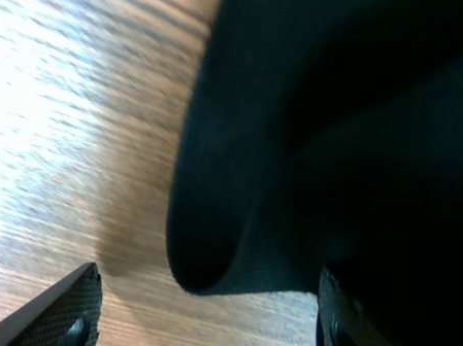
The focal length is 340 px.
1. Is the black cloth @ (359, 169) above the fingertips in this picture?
Yes.
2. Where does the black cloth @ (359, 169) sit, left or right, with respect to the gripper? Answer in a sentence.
Horizontally, the black cloth @ (359, 169) is offset from the gripper to the right.
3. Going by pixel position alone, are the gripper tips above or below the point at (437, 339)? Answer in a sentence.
In the photo, the gripper tips are above the point at (437, 339).
